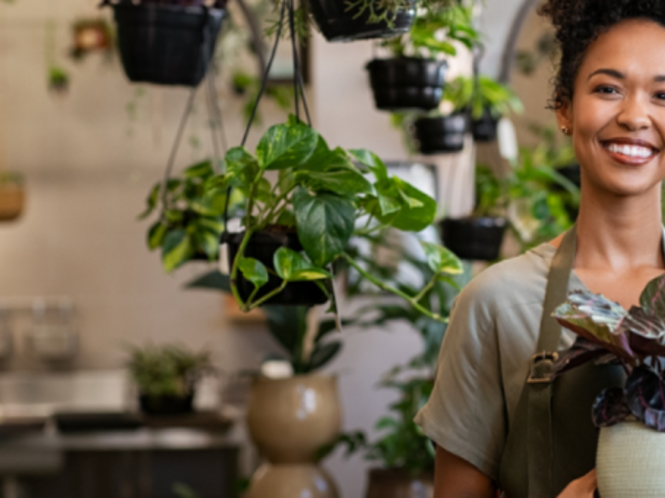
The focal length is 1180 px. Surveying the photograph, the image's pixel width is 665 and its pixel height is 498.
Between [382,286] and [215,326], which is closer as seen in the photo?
[382,286]

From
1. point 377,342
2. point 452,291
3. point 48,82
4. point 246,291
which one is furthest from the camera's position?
point 48,82

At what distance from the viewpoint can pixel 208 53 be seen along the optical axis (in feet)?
7.12

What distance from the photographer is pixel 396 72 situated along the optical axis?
2.31 metres

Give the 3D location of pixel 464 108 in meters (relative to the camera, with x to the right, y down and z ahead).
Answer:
(0.36, -0.38, 3.20)

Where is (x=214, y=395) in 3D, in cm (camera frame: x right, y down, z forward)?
(-68, 85, 691)

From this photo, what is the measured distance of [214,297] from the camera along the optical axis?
286 inches

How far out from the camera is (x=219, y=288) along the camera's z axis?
320 centimetres

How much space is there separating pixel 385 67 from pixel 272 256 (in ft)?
2.54

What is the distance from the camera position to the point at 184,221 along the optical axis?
2.31 m

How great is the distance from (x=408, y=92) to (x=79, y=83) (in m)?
5.22

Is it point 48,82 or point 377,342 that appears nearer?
point 377,342

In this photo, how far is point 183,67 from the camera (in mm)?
2081

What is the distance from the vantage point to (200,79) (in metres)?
2.17

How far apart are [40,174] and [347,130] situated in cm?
357

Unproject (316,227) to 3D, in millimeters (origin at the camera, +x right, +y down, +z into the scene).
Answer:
(-21, -29, 1564)

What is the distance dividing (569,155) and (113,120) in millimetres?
3938

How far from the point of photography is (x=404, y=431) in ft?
11.7

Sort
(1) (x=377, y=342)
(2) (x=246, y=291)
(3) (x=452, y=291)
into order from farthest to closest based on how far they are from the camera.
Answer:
(1) (x=377, y=342), (3) (x=452, y=291), (2) (x=246, y=291)

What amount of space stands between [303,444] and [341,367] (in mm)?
891

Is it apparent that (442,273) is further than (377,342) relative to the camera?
No

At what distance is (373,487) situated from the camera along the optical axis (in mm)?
3531

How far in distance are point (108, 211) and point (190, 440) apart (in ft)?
6.26
